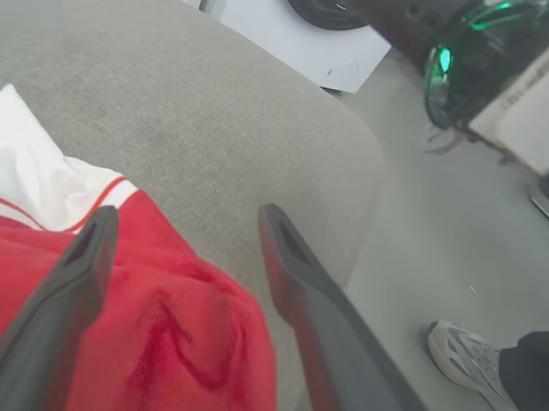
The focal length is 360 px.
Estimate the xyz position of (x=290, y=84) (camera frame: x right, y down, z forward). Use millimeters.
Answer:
(19, -153, 459)

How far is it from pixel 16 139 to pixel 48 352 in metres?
0.175

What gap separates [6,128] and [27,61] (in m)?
0.115

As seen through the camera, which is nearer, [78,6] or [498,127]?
[498,127]

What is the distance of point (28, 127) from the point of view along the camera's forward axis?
18.5cm

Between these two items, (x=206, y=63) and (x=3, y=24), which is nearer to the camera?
(x=3, y=24)

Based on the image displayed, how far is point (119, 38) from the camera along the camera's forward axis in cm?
34.2

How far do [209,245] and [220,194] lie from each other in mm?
50

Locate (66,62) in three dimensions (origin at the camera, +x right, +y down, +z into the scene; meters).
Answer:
(-0.178, -0.125, 0.276)

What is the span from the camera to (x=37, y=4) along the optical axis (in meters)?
0.320

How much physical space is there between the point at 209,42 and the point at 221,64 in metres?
0.050

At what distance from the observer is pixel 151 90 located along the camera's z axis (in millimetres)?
308

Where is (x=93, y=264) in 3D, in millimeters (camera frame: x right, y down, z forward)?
(-40, 13, 74)

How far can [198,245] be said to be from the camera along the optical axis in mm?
237

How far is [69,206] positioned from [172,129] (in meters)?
0.127

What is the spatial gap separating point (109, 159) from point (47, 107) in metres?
0.064

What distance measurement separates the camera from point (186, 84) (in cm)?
34.3

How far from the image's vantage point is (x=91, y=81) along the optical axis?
27.4 cm

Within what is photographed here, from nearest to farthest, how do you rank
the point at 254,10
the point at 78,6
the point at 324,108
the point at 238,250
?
the point at 238,250 < the point at 78,6 < the point at 324,108 < the point at 254,10

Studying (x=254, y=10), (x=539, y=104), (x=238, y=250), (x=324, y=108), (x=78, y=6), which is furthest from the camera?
(x=254, y=10)

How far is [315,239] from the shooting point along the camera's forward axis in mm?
300

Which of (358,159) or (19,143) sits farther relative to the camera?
(358,159)

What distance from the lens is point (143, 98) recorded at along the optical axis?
29.4 cm
